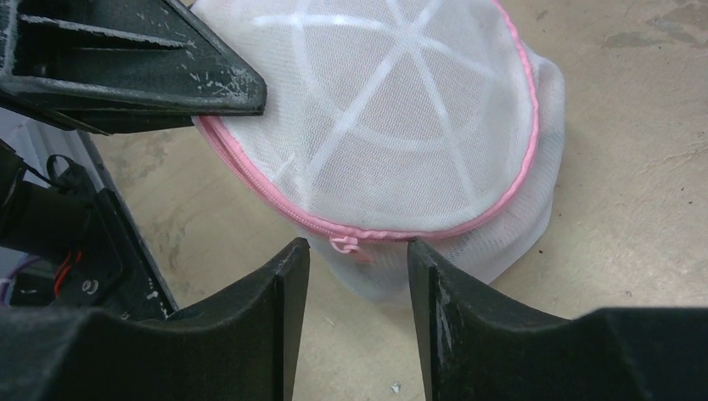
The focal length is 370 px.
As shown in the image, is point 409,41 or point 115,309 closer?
point 409,41

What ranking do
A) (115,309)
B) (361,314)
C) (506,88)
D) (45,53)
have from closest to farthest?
(45,53), (506,88), (361,314), (115,309)

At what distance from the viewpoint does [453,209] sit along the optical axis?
5.88 inches

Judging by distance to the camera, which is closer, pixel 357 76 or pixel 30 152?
pixel 357 76

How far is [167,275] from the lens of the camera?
0.33m

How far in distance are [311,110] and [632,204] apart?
0.19 meters

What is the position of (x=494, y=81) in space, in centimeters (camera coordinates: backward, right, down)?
(-16.1, 6.2, -5.3)

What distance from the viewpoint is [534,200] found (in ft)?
0.58

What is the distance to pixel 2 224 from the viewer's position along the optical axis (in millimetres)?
311

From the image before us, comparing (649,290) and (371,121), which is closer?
(371,121)

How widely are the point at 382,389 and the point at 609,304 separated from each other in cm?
13.7

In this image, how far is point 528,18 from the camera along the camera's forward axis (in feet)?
0.94

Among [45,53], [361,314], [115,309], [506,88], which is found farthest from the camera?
[115,309]

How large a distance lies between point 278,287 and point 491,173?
104 millimetres

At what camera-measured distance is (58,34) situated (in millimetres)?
127

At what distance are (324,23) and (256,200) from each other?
205mm

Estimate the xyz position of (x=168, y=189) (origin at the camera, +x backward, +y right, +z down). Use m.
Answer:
(-0.373, -0.186, -0.011)

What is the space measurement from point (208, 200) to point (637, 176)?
33.1 centimetres

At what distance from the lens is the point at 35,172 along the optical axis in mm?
364

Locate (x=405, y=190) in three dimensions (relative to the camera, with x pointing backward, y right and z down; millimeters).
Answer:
(-145, 20, -4)

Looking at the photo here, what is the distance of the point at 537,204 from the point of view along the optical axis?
17.8cm

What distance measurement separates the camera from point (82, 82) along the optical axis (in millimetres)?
133

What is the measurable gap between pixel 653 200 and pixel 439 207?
0.482 feet
